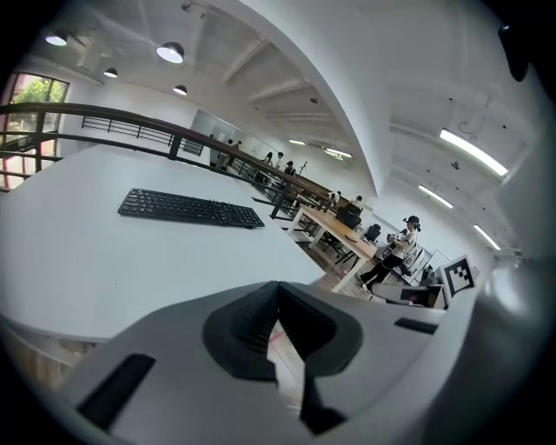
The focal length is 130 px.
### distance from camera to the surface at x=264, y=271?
around 29.4 centimetres

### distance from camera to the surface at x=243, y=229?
around 41.9 centimetres

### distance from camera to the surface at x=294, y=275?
around 33.5 centimetres

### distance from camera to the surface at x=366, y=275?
around 204.3 centimetres

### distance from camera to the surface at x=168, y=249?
around 21.0 centimetres

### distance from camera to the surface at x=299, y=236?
around 243.1 centimetres

